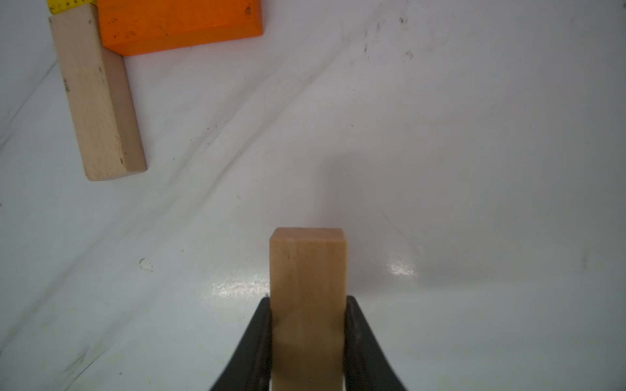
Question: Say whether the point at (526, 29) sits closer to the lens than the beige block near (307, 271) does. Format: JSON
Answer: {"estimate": false}

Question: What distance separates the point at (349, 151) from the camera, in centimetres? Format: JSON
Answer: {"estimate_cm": 12.4}

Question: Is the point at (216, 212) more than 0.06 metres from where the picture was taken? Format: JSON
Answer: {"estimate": true}

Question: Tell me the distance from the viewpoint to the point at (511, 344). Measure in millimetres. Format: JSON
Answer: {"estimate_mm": 123}

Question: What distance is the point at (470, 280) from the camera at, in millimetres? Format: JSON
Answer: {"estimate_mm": 122}

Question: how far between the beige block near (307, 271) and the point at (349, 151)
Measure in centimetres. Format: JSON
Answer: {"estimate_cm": 6.9}

